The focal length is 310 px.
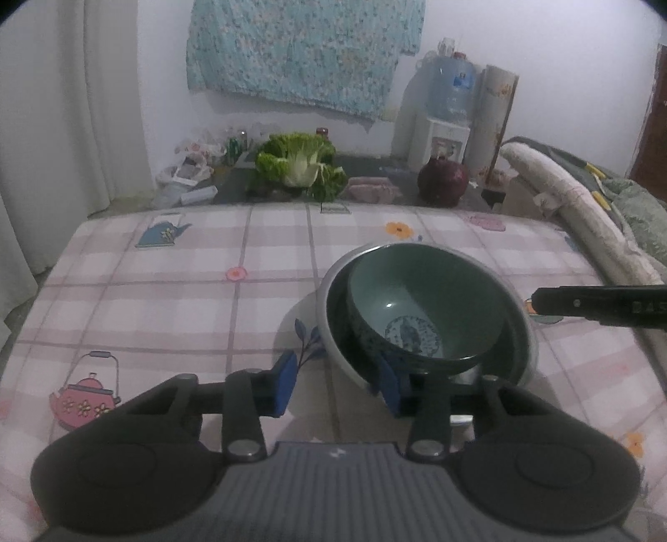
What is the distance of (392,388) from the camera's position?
0.106m

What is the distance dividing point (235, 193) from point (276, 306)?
1.071 feet

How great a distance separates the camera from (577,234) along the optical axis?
0.455 m

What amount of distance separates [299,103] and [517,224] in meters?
1.616

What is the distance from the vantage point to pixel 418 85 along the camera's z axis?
1560 millimetres

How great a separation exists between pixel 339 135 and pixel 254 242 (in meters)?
1.727

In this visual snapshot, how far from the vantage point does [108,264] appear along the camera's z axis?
0.904 ft

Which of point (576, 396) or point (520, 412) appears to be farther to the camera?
point (576, 396)

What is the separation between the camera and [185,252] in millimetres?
301

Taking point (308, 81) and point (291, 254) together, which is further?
point (308, 81)

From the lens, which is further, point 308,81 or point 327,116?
point 327,116

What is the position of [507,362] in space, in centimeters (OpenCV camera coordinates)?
(12.3, 5.7, 19.3)

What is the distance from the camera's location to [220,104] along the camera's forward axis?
1.585m

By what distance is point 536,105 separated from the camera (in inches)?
59.79

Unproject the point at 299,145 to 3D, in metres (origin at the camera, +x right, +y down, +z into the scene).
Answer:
(-0.061, -0.237, 0.495)

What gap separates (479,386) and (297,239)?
10.83 inches

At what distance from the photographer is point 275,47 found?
1.372m

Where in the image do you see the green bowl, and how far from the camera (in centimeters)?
(421, 304), 25.5 centimeters
